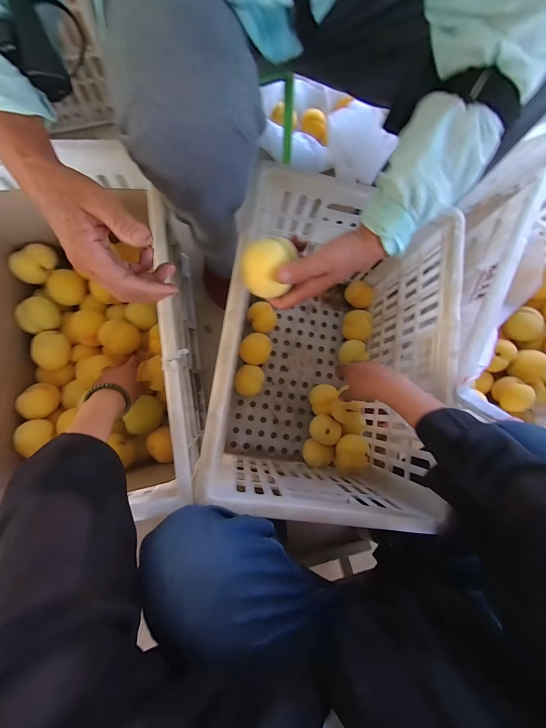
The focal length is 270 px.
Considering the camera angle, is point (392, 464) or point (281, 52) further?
point (392, 464)

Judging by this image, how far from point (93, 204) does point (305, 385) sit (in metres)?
0.529

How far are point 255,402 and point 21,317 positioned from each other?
48.3 cm

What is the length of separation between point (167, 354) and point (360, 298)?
517mm

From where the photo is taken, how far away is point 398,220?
0.942ft

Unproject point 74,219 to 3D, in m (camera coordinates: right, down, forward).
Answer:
(-0.174, -0.127, 0.239)

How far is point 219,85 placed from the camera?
0.210 meters

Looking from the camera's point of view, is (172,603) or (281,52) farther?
(281,52)

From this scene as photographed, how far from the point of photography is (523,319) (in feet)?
1.970

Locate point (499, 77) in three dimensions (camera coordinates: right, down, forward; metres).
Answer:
(0.202, -0.255, 0.243)

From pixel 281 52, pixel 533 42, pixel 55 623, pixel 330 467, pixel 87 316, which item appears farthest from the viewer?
pixel 330 467

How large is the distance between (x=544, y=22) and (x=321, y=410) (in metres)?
0.555

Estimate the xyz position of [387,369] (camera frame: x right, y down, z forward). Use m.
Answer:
(0.169, 0.009, 0.403)

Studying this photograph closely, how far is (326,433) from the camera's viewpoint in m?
0.578

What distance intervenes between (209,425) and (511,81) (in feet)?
1.476

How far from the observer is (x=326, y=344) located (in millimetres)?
693

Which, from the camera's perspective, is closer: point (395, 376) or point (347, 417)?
point (395, 376)

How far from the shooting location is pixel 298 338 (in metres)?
0.688

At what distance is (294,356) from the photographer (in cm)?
68.0

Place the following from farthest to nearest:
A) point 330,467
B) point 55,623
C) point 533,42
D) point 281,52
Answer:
point 330,467, point 281,52, point 533,42, point 55,623

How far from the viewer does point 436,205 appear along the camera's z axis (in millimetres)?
288

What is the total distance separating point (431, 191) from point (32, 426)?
695mm

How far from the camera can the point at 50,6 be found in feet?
0.924
